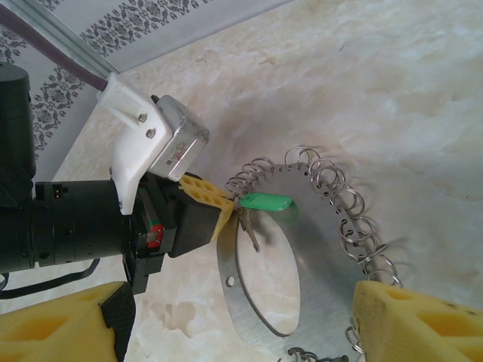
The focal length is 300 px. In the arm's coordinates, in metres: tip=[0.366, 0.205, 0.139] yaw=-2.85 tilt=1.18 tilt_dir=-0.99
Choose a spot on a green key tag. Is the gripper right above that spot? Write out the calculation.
Green key tag: at (255, 200)
Where the gripper would land: (362, 344)
Gap right in the image: about -0.059 m
Gap up in the image: about 0.116 m
Image right, in the arm's axes = (cos(yaw), sin(yaw)) = (cos(-2.85), sin(-2.85)) = (-0.958, -0.287)
Image up, in the arm's axes = (-sin(yaw), cos(yaw)) = (0.287, -0.958)
Move = gap right * image right + gap up * image up = -0.059 * (-0.958, -0.287) + 0.116 * (0.287, -0.958) = (0.090, -0.094) m
Goal = tip + move = (0.366, 0.205) + (0.090, -0.094) = (0.456, 0.111) m
Length of the move = sqrt(0.090^2 + (-0.094)^2) = 0.130 m
Lined up (within 0.02 m)? 0.130 >= 0.02, so no
